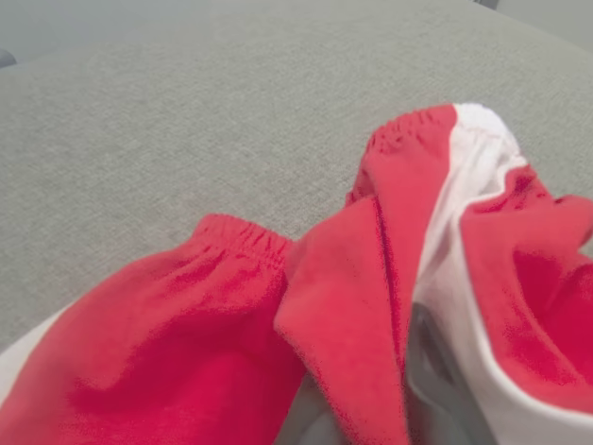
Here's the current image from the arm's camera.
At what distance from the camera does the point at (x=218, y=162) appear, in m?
Close to 0.240 metres.
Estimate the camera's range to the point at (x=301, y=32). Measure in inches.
Looks like 14.6 inches.
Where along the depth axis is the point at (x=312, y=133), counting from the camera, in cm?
Roughly 26.3 centimetres.
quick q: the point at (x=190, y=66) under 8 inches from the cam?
no
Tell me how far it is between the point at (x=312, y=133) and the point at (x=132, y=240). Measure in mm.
112 millimetres or so.
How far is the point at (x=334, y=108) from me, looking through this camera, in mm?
Roughly 285 millimetres from the viewpoint.
